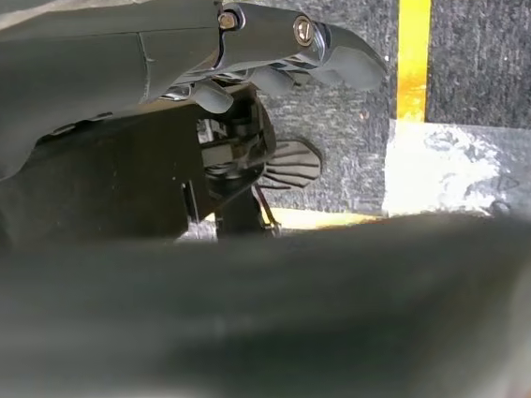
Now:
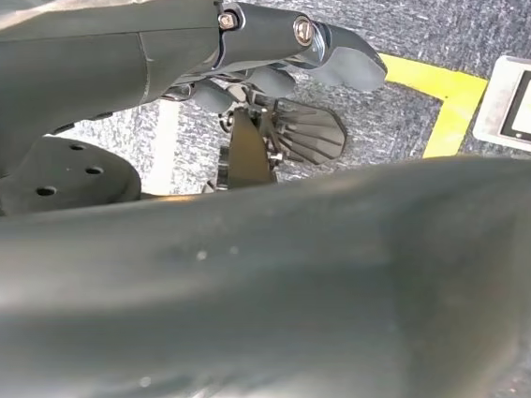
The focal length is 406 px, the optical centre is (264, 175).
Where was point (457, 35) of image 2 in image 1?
out of view
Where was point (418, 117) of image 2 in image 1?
[380, 0]
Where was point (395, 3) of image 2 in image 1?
out of view
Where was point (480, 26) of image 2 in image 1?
out of view
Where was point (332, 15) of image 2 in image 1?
out of view
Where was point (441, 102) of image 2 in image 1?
out of view
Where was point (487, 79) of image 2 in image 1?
out of view
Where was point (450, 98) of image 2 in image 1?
out of view
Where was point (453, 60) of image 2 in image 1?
out of view
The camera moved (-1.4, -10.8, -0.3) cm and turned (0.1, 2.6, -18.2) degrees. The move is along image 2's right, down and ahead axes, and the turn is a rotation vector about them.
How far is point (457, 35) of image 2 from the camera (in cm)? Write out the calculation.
In image 1: out of view, so can't triangulate
Depth ~ 55.5 cm
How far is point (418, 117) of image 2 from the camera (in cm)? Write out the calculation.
In image 1: (380, 0)
Lens distortion: small
With the camera's turn undone = (380, 0) rotated by (-0.1, -2.6, 18.2) degrees = (408, 45)
Disparity in y = 45 - 117 = -72 px
Pixels from centre = 45 - 175 = -130 px
Depth = (focal length * move down - pixels from centre * move ahead) / disparity = (406 * (-10.8) - (-130) * (-0.3)) / (-72) = (-4384.8 - 39) / (-72) = -4423.8 / (-72) = 61.4 cm
